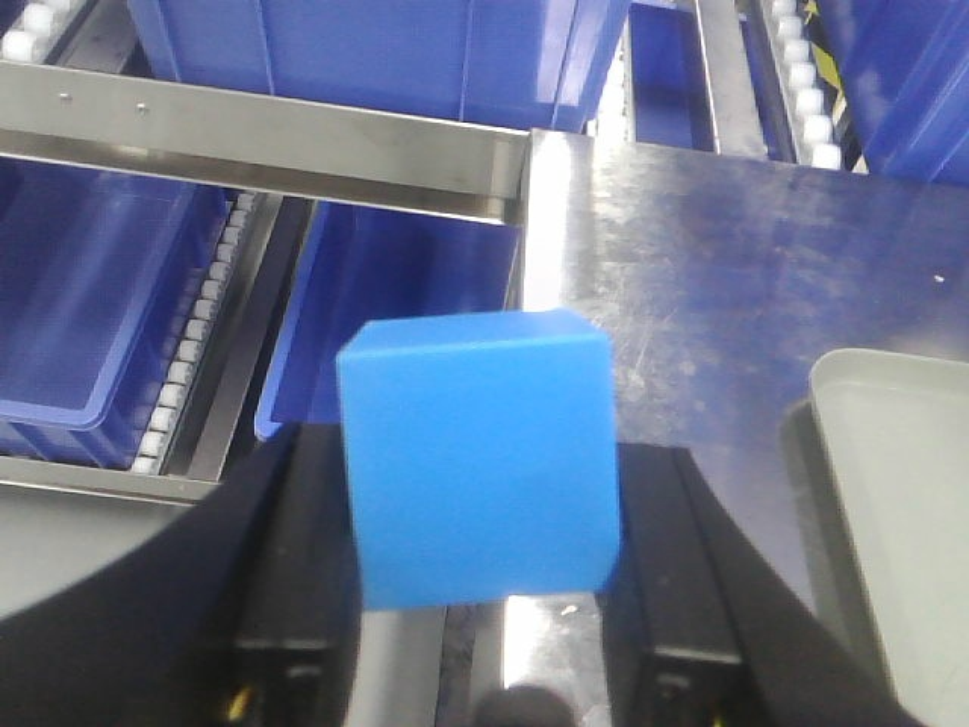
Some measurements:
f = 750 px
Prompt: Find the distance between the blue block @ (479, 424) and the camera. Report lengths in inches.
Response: 4

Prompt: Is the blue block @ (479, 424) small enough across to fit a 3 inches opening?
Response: yes

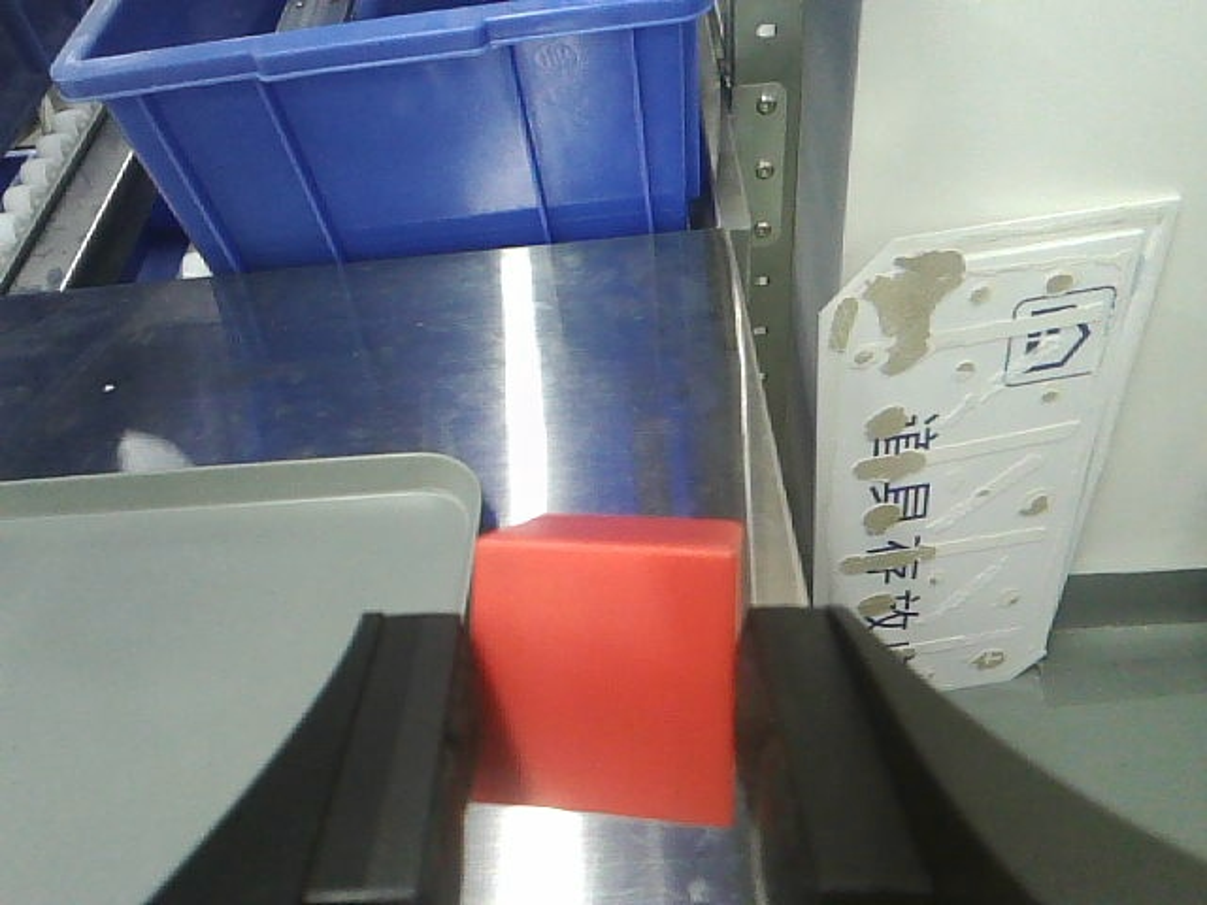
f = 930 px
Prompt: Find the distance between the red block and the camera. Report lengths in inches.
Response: 4

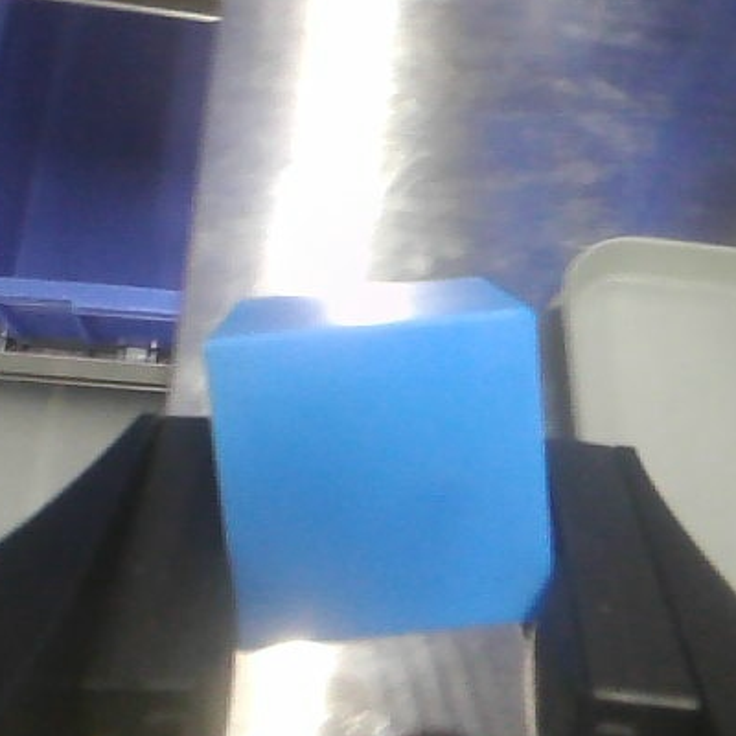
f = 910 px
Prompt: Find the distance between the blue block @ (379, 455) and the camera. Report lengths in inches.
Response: 4

